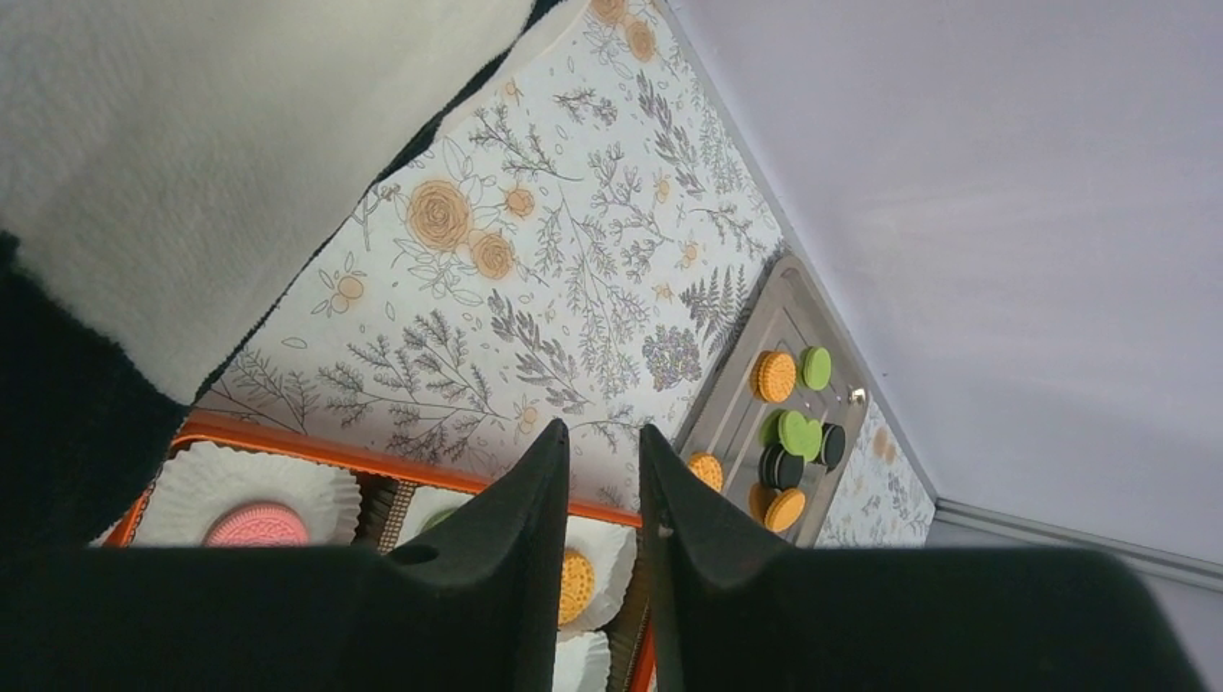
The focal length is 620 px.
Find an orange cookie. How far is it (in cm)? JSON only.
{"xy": [579, 573], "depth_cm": 42.1}
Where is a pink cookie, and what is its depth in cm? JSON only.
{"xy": [261, 525], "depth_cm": 28.8}
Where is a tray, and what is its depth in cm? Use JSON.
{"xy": [792, 323], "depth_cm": 61.5}
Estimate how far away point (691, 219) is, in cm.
49.9
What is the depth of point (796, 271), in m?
0.59
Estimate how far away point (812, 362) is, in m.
0.64
